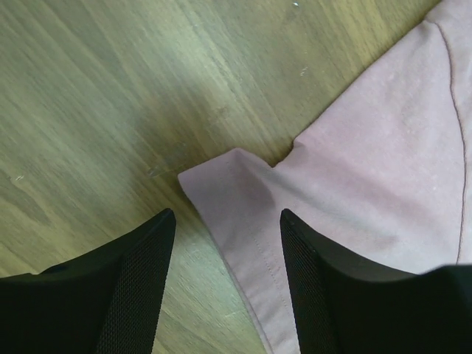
> How far left or right of the fingertips is the cloth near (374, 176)?
1. 8.4 cm to the right
2. 8.4 cm to the left
1
> How much reach is still needed along the approach axis to get level with the cloth in centimeters?
2.6 cm
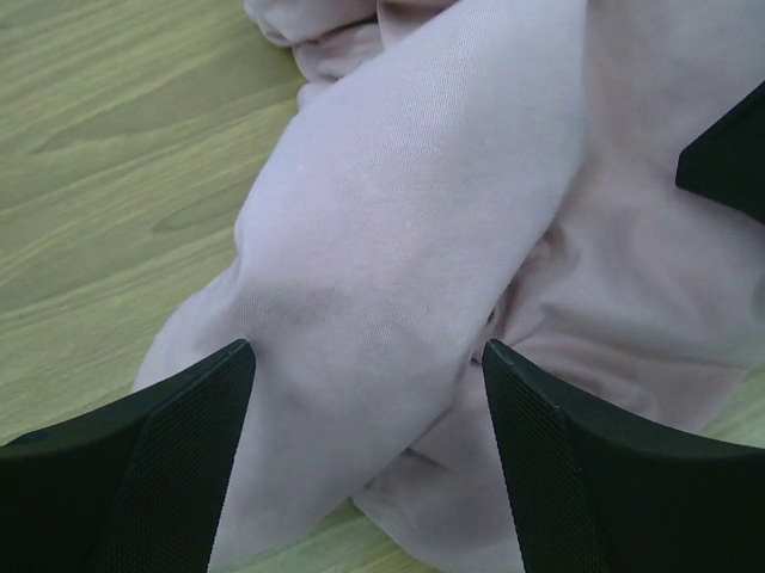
> How far left or right of the fingertips is the cloth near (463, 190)?
1. 3.0 cm to the right
2. 3.0 cm to the left
1
> How much reach is still needed along the approach axis to get level with the cloth?
1. 1.9 cm
2. 3.5 cm
3. 1.1 cm
2
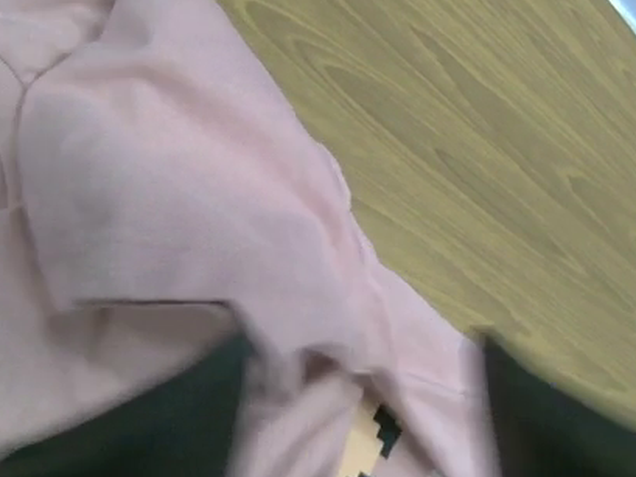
> How far left or right of the fingertips is the fabric near (108, 181)?
1. 11.2 cm to the left
2. 11.2 cm to the right
1
> How much reach is still needed along the approach axis to get level with the fabric near (108, 181)?
1. 11.2 cm
2. 22.6 cm
1
